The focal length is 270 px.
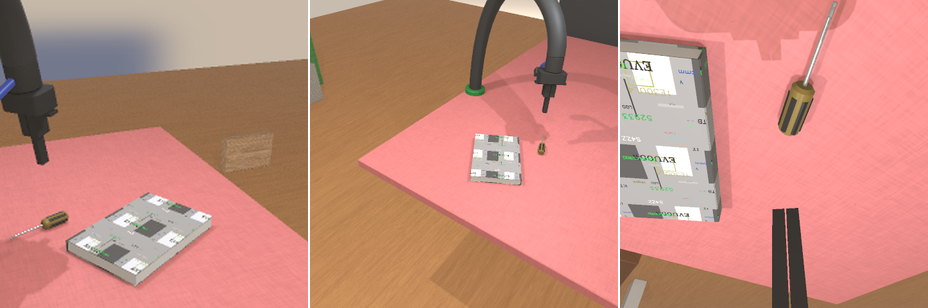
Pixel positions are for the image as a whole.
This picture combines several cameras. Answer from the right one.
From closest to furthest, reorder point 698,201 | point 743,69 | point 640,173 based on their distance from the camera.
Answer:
point 743,69 < point 640,173 < point 698,201

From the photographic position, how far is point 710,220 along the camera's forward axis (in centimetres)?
35.9

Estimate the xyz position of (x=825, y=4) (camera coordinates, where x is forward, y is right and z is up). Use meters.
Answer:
(0.193, 0.037, 0.107)

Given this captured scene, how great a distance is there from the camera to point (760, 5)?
0.639ft

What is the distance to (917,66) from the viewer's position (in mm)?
222

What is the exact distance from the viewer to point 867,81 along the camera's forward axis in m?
0.233

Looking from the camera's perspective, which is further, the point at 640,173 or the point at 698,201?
the point at 698,201

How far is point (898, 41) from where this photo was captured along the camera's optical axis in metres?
0.209

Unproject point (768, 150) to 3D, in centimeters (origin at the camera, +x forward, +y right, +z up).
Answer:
(29.7, -0.6, 0.3)

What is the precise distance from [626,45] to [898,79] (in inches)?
8.82

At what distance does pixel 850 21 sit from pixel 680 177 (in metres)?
0.227

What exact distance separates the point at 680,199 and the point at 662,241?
0.165 m

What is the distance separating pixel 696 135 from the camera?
0.255 m

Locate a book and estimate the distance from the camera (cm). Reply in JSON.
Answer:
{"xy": [647, 130], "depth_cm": 25.3}

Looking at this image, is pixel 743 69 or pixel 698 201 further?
pixel 698 201

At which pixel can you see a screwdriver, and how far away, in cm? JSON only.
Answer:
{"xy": [801, 92], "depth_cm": 22.1}

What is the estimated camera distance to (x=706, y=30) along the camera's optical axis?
0.687 feet

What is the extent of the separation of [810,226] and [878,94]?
0.773 feet

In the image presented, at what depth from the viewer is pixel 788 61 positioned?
0.224 metres
